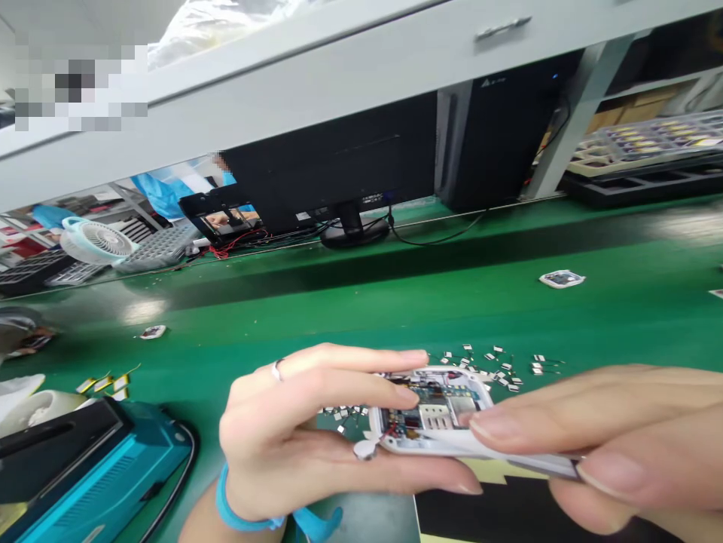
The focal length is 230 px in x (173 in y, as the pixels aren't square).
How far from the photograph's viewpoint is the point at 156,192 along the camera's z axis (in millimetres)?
1022

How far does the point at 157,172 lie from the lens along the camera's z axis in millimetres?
1000

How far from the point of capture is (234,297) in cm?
57.2

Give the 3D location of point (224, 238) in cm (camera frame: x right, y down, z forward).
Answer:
(-44.2, -14.2, 69.0)

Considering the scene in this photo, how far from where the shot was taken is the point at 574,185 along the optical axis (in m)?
0.660

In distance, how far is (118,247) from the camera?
0.743 m

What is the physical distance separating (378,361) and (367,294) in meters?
0.371

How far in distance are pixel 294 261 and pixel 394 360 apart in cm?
56.7

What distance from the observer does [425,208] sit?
2.296ft

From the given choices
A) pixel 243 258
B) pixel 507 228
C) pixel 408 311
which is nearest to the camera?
pixel 408 311

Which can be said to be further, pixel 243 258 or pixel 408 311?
pixel 243 258

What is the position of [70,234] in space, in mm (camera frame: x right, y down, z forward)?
(-948, -164, 608)

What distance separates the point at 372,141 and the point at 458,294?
440mm

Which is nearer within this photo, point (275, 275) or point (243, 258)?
point (275, 275)

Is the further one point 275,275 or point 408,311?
point 275,275

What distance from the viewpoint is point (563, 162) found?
60.7 centimetres

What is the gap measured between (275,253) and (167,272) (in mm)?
395

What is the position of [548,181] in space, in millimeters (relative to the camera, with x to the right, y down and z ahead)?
(425, -275, 639)

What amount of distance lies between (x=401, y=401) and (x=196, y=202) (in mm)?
764

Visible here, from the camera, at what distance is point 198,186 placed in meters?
1.096

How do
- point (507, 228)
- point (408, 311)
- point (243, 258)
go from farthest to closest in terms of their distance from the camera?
point (243, 258) → point (507, 228) → point (408, 311)

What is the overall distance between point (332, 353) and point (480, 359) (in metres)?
0.315

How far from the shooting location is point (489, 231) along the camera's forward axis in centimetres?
59.4
